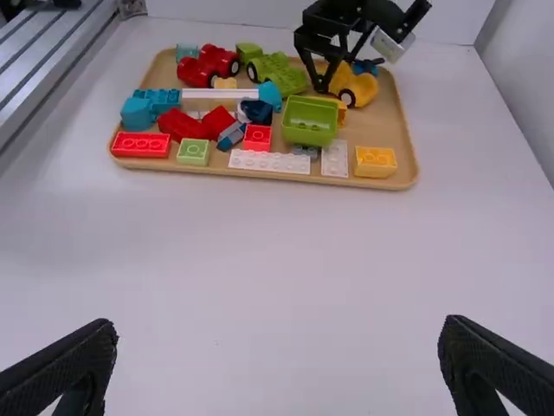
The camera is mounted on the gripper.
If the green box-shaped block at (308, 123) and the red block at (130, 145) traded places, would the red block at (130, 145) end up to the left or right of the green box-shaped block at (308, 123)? right
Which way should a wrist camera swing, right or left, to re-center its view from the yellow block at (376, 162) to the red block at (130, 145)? left
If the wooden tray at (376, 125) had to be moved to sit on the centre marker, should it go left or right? left
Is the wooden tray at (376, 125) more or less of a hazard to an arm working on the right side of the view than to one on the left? more
